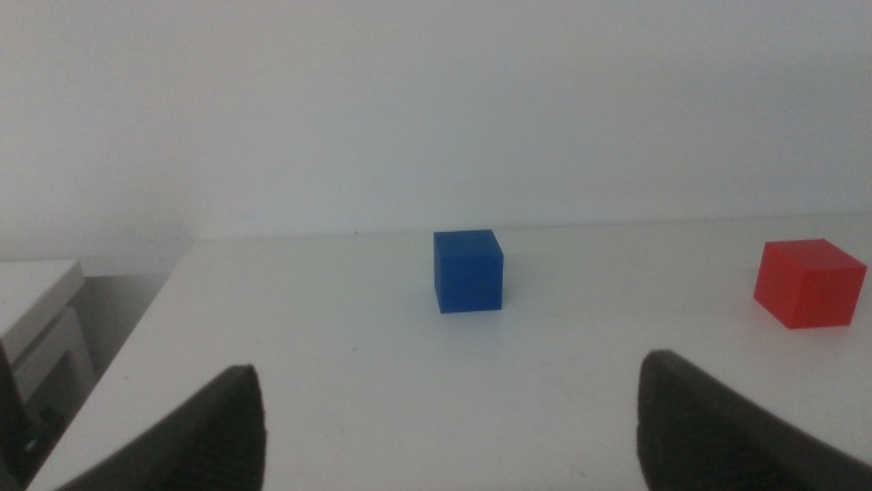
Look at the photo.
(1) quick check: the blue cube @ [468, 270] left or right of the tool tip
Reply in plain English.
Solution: To bring the tool in line with the blue cube @ [468, 270], nudge it right.
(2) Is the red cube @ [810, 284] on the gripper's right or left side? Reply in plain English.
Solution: Compared with the jaws, the red cube @ [810, 284] is off to the right.
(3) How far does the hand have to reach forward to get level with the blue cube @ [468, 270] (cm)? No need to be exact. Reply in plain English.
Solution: The approach depth from the fingertips to the blue cube @ [468, 270] is about 35 centimeters.
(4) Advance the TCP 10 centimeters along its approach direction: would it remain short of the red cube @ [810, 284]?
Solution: yes
